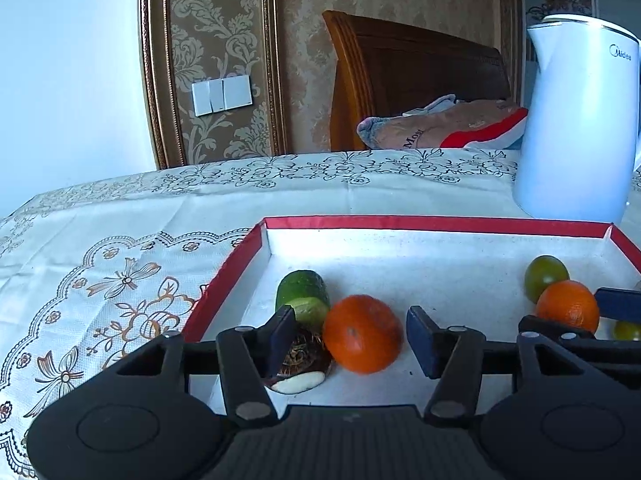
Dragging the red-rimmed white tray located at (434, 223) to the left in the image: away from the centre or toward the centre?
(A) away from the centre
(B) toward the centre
B
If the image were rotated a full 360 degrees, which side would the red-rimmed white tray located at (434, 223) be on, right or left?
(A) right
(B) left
A
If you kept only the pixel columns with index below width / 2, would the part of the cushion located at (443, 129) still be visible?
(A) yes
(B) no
B
